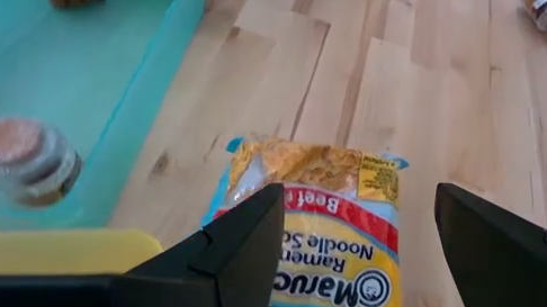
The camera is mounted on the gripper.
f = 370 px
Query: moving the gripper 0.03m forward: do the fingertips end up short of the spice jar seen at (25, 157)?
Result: Yep.
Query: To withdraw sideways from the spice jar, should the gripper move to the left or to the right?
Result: Right.
